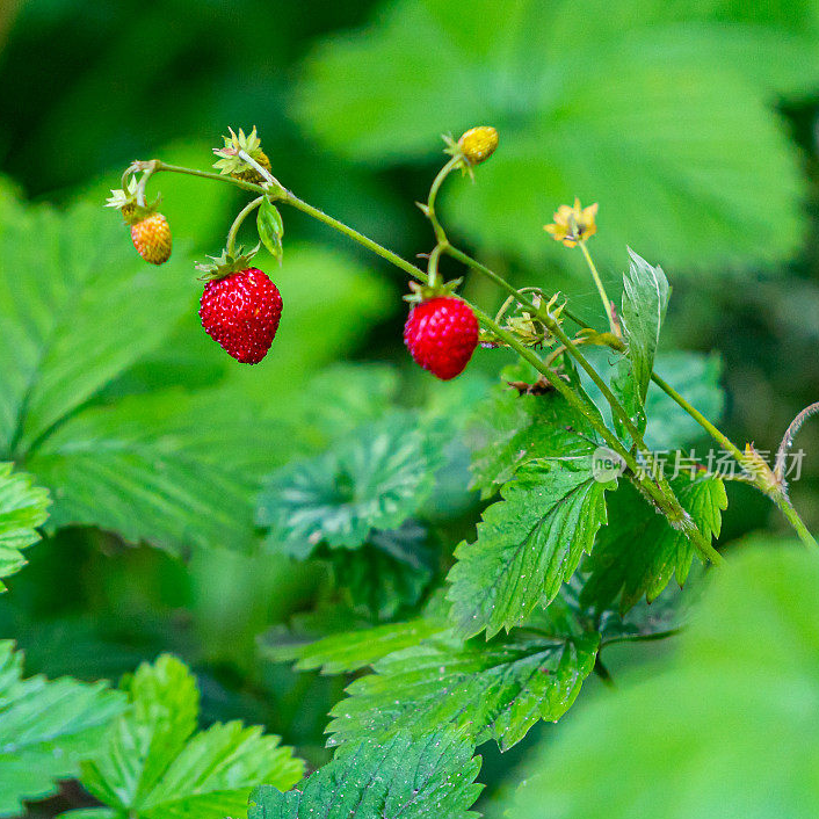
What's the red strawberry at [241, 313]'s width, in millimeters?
It measures about 12 mm.
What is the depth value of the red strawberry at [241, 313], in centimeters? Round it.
Approximately 21 cm.
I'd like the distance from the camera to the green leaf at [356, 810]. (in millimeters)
Looks like 195 mm.
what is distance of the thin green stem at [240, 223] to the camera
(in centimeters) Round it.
It's about 20 cm away.
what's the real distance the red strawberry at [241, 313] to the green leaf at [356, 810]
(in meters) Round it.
Best guess: 0.08 m.
